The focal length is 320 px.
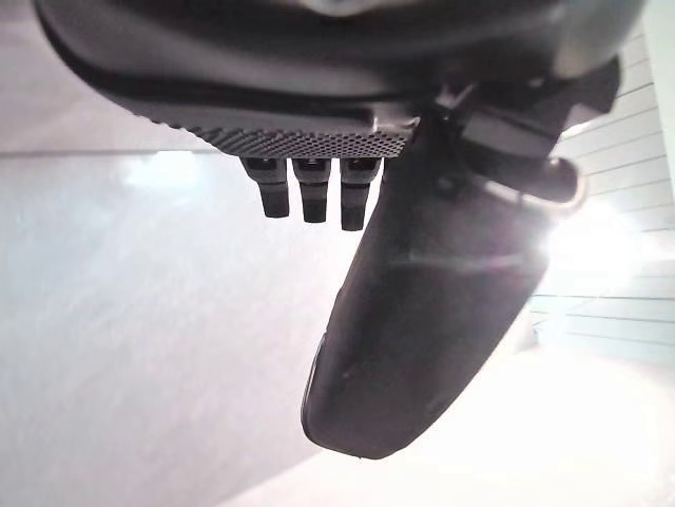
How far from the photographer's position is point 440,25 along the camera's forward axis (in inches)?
1.55

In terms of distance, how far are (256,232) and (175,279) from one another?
173 millimetres

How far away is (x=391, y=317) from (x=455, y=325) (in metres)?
0.012

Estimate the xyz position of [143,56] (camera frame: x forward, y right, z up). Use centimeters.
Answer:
(4.7, -2.9, 3.1)

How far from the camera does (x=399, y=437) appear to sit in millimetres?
84

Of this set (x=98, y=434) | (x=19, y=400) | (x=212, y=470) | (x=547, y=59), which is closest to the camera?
(x=547, y=59)

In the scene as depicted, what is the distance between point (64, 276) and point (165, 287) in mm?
137

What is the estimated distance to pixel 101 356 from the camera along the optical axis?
1.678 ft

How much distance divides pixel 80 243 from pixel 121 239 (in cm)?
5.4

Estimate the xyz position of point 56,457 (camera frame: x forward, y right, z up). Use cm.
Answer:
(48.0, -42.9, -28.9)

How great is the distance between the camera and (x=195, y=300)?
586 mm

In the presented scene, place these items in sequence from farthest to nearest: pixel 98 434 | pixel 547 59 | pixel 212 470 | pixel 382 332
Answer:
pixel 212 470, pixel 98 434, pixel 382 332, pixel 547 59

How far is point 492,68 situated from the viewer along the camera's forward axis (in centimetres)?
4.2

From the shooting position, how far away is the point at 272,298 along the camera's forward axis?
66.2 centimetres

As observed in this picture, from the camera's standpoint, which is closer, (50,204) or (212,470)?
(50,204)

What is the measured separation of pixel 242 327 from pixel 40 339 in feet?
0.974

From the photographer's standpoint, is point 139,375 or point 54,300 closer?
point 54,300

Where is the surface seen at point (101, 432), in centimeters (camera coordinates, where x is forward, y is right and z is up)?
(51.2, -38.0, -26.5)

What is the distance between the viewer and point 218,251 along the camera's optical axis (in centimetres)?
61.0

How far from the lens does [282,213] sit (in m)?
0.171

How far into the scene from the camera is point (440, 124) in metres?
0.049

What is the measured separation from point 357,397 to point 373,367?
0.011 metres

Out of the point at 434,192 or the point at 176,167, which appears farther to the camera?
the point at 176,167
